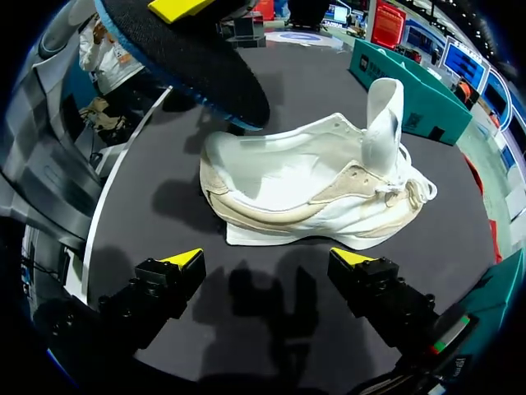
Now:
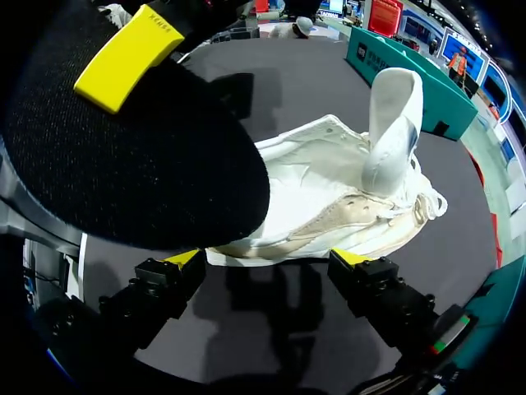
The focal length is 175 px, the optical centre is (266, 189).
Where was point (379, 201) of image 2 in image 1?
[376, 176]
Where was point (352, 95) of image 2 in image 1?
[354, 103]
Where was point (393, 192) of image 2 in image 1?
[387, 172]
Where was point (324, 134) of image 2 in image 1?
[332, 128]
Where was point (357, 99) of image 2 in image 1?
[357, 106]
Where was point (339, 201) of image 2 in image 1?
[345, 171]
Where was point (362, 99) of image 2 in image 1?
[362, 106]
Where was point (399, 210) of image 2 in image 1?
[393, 186]
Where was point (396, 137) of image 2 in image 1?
[383, 122]
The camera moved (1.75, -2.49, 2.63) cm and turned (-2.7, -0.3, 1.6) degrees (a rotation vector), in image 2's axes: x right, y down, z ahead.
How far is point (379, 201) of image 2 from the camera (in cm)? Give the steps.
In image 1: (376, 176)
Lens distortion: too large to triangulate
Estimated depth ≈ 9.0 cm
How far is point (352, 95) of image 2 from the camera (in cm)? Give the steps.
In image 1: (354, 103)
Lens distortion: too large to triangulate
Estimated depth ≈ 31.2 cm
